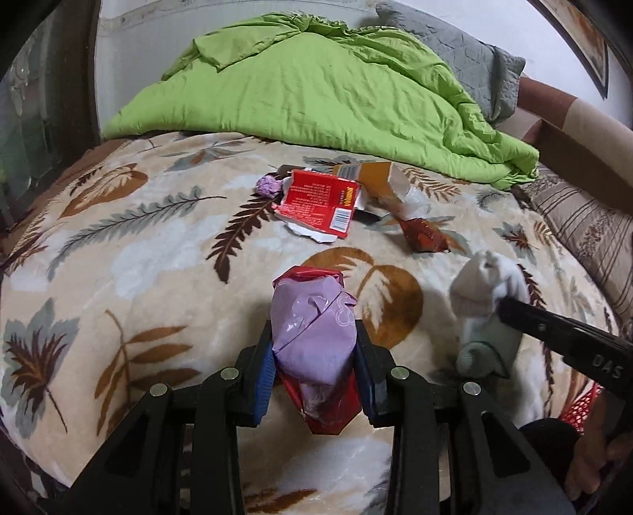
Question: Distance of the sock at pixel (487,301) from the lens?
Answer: 0.128 meters

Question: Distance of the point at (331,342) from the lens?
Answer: 0.096 meters

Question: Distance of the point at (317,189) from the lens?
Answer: 0.270 meters

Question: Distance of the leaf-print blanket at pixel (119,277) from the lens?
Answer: 0.164 meters

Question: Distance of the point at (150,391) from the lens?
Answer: 0.062 meters

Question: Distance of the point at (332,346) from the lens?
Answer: 0.096 meters

